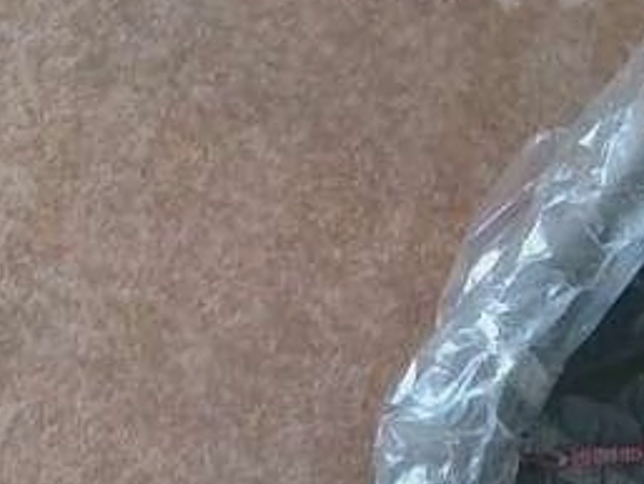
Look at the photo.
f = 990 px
### Please verify whether the lens is less than 1200mm from the point at <66, 216>. Yes or no?
Yes.

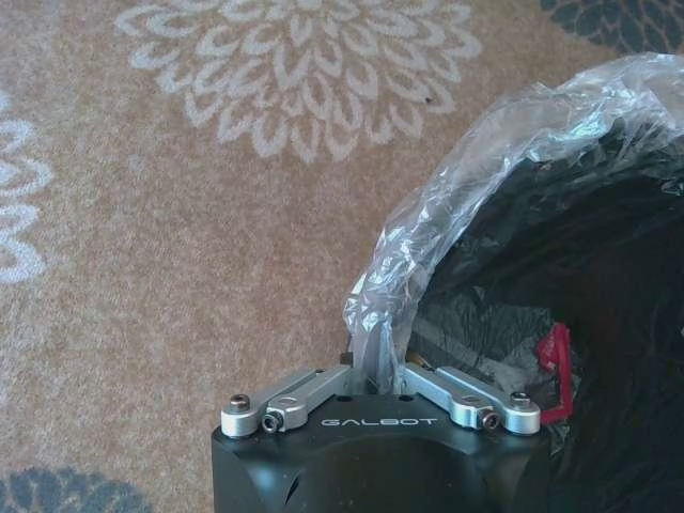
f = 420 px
### Please verify whether the lens is less than 300mm from the point at <52, 485>. Yes or no?
No.

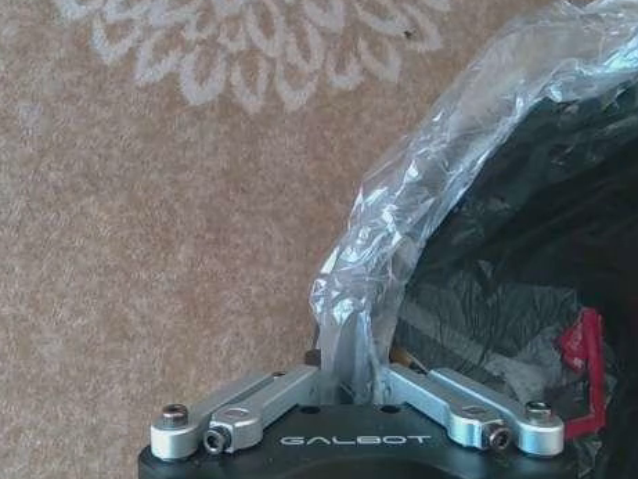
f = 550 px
### Please verify whether the lens is less than 200mm from the point at <122, 247>. Yes or no?
No.

